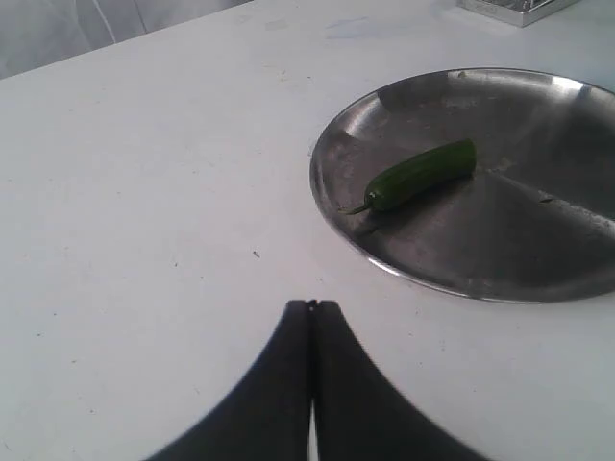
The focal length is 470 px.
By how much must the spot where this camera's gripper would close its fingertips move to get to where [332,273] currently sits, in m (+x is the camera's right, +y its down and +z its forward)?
(0.015, 0.010, 0.186)

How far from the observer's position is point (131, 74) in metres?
0.600

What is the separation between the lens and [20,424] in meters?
0.259

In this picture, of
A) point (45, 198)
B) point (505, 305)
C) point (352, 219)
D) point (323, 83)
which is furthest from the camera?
point (323, 83)

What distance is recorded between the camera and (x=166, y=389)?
0.859 feet

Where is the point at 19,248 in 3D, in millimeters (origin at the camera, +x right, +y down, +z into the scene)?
(-223, 31, 372)

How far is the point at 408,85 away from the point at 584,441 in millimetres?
311

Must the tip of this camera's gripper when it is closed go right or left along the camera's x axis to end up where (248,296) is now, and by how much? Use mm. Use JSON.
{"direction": "left", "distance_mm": 39}

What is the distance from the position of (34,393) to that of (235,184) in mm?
197

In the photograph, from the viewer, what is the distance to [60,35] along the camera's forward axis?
68.5 centimetres

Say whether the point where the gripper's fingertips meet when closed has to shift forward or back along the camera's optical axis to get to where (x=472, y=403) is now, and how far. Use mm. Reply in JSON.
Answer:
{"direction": "forward", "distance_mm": 113}

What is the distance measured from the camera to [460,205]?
0.333 meters

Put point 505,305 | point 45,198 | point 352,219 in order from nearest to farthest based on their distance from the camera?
point 505,305
point 352,219
point 45,198

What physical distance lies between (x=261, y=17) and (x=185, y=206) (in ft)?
1.365

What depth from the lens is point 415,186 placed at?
1.091 feet

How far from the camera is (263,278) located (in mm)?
311

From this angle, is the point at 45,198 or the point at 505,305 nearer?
the point at 505,305

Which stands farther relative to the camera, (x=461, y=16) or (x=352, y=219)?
(x=461, y=16)

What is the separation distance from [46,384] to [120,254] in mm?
100

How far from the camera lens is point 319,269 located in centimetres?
31.0

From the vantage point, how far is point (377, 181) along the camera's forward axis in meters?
0.330

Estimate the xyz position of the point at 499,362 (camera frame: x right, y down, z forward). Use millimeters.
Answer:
(100, 80, 247)

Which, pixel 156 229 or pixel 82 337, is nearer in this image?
pixel 82 337

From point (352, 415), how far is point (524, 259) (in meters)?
0.255

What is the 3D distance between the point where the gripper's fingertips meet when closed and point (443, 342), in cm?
16.3

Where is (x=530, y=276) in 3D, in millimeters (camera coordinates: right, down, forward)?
(132, 40, 282)

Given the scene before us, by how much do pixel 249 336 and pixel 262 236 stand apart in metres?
0.082
